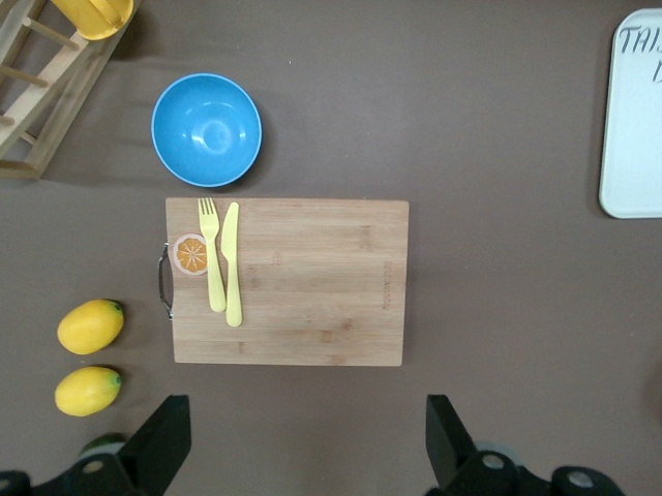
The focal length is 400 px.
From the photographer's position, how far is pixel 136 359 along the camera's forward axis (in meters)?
0.59

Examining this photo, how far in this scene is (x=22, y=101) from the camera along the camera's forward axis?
1.515ft

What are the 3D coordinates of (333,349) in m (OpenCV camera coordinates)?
(-0.001, 0.140, 0.575)

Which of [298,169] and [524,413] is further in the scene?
[524,413]

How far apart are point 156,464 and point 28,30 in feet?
2.08

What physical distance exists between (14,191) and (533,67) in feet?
2.40

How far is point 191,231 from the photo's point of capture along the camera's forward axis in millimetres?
548

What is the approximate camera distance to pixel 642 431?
610 mm

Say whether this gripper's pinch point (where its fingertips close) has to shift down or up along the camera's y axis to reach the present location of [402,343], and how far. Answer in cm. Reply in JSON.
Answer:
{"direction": "down", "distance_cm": 6.9}

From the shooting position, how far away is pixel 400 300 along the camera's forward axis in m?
0.56

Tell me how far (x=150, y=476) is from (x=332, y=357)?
468 millimetres

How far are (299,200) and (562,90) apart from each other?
0.38m

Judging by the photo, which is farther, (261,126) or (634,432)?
(634,432)

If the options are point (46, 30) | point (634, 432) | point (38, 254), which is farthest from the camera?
point (634, 432)

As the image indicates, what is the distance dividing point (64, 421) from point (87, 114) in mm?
459

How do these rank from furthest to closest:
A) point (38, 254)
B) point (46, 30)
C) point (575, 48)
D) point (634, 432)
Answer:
1. point (634, 432)
2. point (38, 254)
3. point (575, 48)
4. point (46, 30)

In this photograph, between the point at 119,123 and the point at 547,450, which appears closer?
the point at 119,123

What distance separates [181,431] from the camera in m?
0.14

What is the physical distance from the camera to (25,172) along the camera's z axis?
51.7cm

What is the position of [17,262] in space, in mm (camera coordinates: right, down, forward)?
(-456, 15, 571)

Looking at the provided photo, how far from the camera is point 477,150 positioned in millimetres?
546

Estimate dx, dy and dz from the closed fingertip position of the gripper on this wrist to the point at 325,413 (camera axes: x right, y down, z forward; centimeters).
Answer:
(-0.3, 18.3, 44.1)

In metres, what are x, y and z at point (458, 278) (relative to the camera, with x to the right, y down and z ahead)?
(0.178, 0.037, 0.573)

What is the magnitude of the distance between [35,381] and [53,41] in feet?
1.59

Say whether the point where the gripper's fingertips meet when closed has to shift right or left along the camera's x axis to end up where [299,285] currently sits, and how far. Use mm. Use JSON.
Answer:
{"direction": "left", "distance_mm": 38}

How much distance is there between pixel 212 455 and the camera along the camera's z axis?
0.62 meters

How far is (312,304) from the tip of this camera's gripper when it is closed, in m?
0.40
